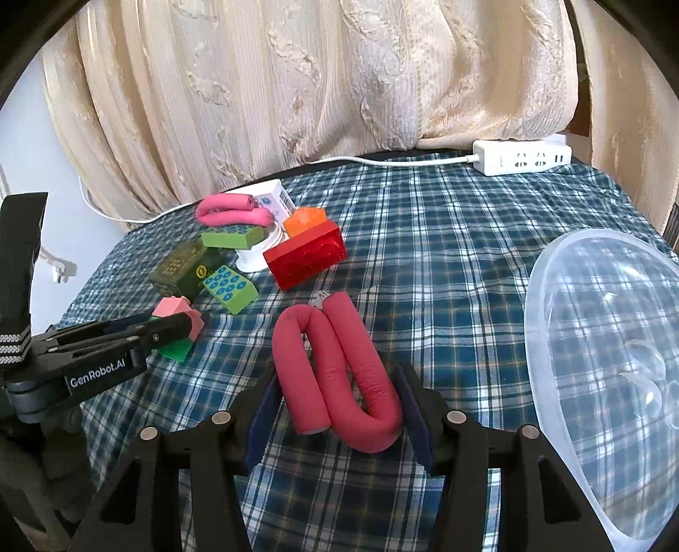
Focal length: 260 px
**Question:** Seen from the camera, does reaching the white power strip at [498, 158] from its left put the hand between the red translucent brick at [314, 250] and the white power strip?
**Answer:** yes

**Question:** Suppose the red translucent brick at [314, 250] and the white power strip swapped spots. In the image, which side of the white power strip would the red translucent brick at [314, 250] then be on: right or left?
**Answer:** right

